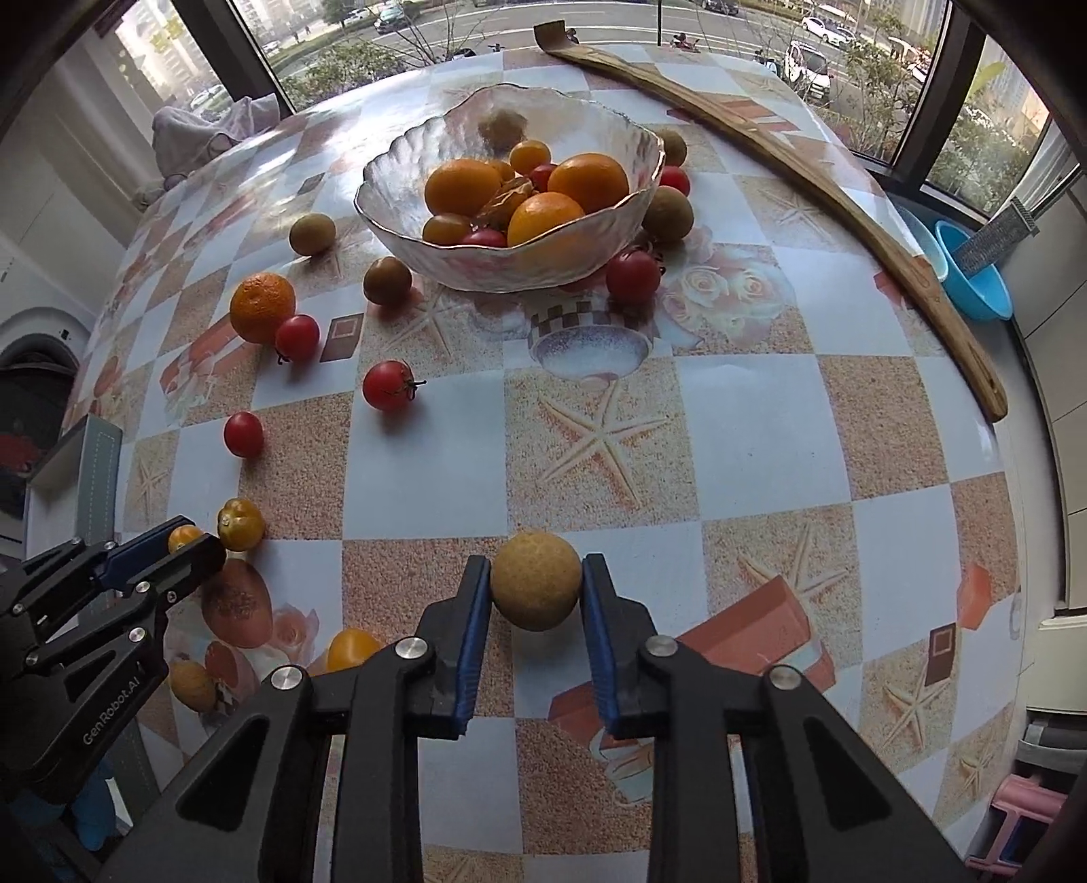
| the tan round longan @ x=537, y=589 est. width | 2.5 centimeters. |
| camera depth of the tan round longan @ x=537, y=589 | 10.5 centimeters. |
